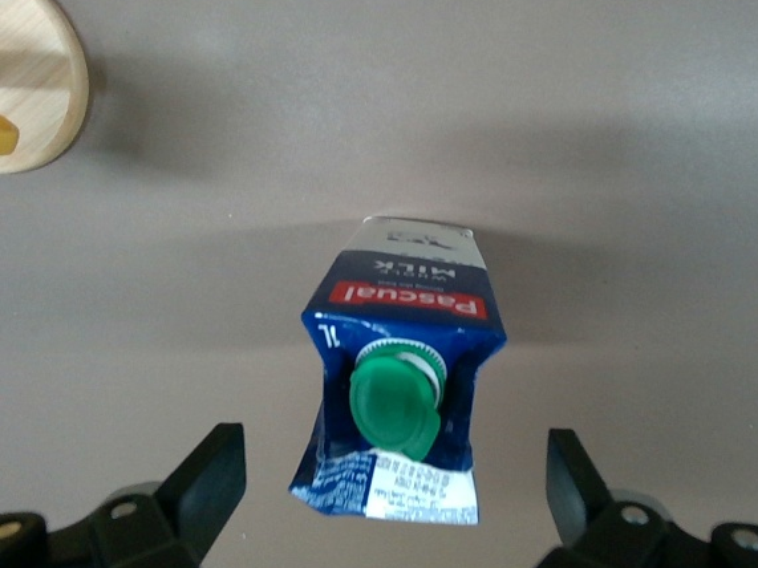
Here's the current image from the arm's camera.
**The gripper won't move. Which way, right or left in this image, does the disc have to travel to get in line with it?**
Right.

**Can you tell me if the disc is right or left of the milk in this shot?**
Left.

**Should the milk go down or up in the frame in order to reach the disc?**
Up.

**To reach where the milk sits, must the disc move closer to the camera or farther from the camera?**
Closer.

